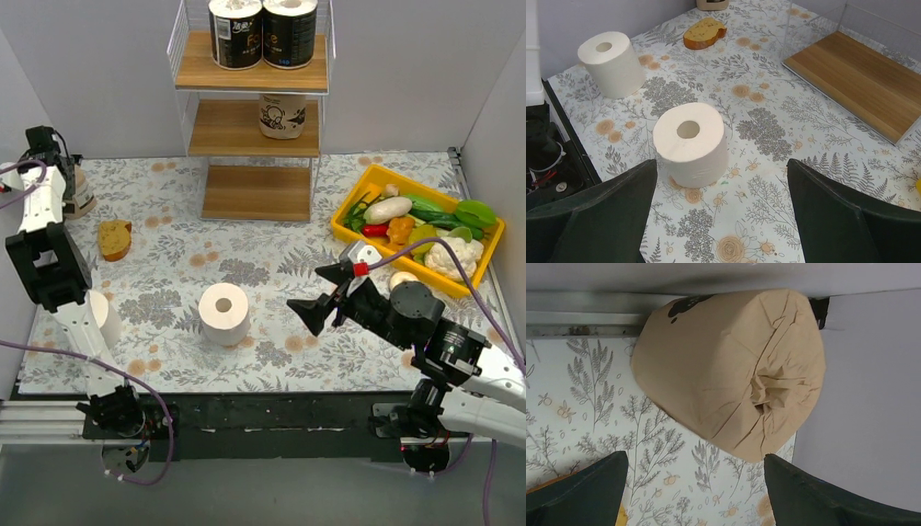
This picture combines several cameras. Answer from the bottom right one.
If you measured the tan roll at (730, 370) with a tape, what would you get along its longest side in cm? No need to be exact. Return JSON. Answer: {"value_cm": 15}
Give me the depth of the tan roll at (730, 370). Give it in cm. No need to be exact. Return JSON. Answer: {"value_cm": 15}
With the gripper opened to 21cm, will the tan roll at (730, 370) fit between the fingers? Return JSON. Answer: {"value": true}
